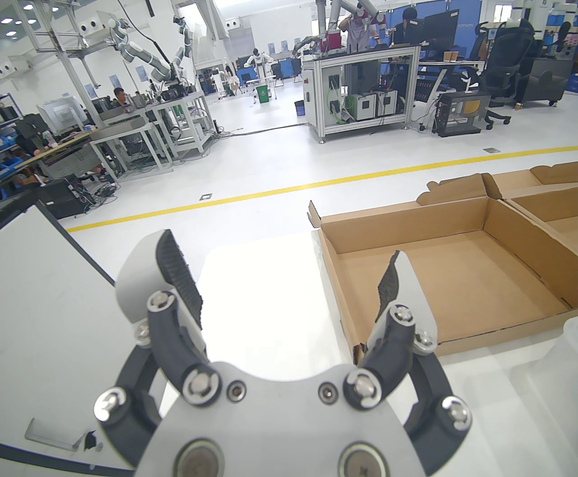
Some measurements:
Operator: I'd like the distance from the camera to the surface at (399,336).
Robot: That's 2.9 inches.
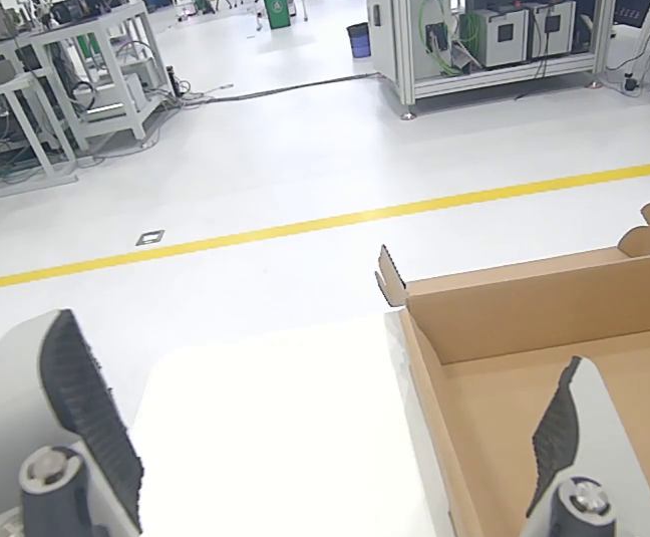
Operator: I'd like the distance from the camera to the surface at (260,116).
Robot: That's 140.4 inches.
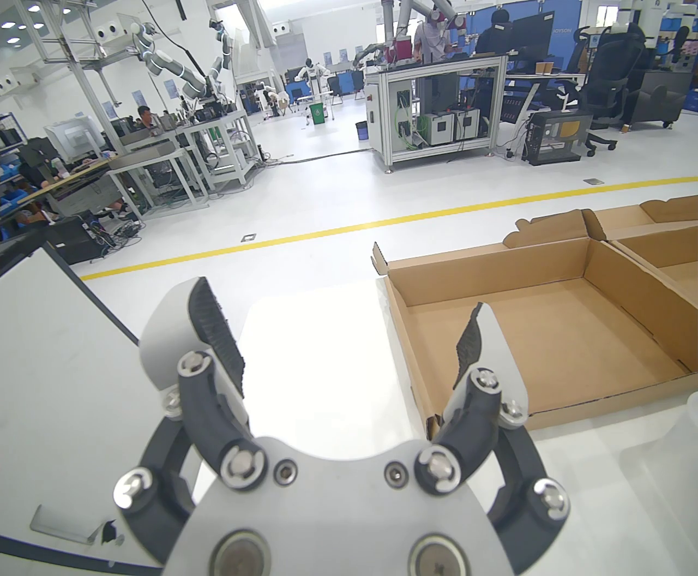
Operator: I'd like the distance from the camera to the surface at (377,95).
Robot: That's 101.3 inches.
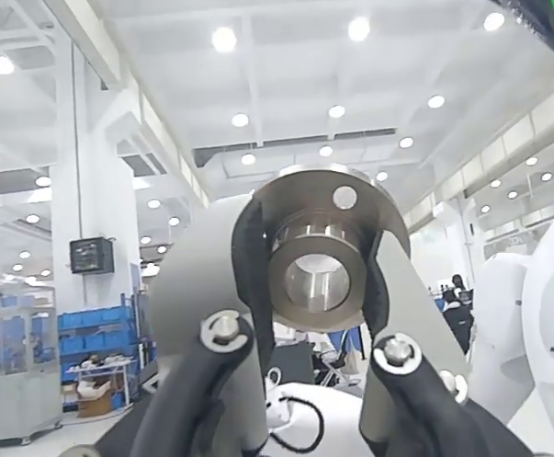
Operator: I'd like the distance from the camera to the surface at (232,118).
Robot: That's 312.8 inches.
